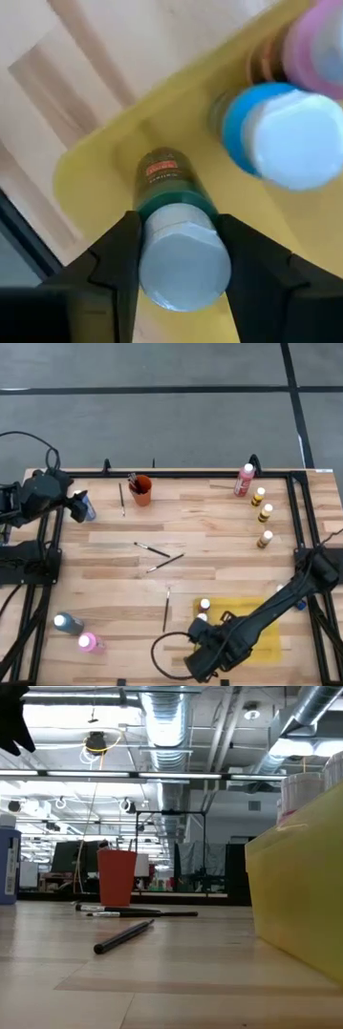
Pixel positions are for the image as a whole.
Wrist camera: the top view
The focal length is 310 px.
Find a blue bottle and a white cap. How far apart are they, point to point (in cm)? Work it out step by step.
Blue bottle: pixel (285, 133), depth ≈ 8.3 cm
White cap: pixel (171, 206), depth ≈ 9.8 cm
Gap across the image ≈ 3.7 cm
Depth gap = 9.8 - 8.3 = 1.5 cm
Total distance = √(gap across the image² + depth gap²) = √(3.7² + 1.5²) = 4.0 cm
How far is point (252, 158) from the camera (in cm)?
8.8
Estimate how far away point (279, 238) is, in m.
0.198
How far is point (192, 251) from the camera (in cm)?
8.2
